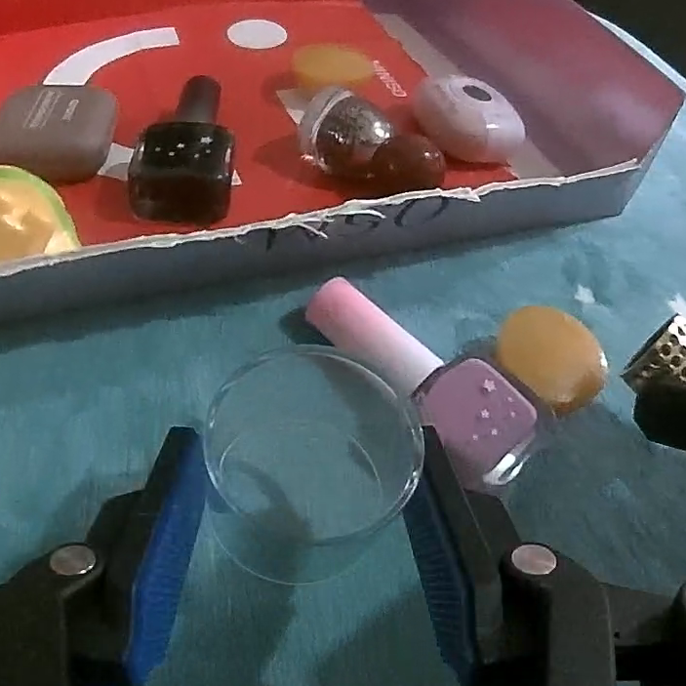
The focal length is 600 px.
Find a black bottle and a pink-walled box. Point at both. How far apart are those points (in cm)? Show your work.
Black bottle: at (181, 168), depth: about 19.0 cm
Pink-walled box: at (463, 9), depth: about 32.5 cm
Offset across the image: about 18.8 cm
Depth offset = 32.5 - 19.0 = 13.5 cm
Distance = sqrt(offset across the image^2 + depth offset^2) = sqrt(18.8^2 + 13.5^2) = 23.1 cm
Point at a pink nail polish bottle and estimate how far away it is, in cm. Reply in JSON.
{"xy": [485, 423], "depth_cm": 14.8}
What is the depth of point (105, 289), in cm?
15.9
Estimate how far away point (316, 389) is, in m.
0.108
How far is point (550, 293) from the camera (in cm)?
21.0
